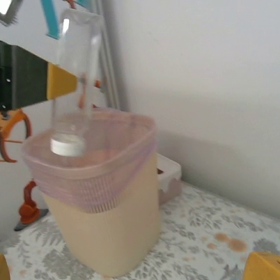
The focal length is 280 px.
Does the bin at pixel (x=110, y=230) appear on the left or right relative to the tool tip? left
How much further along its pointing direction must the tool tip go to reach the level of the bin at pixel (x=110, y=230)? ~35.1 centimeters
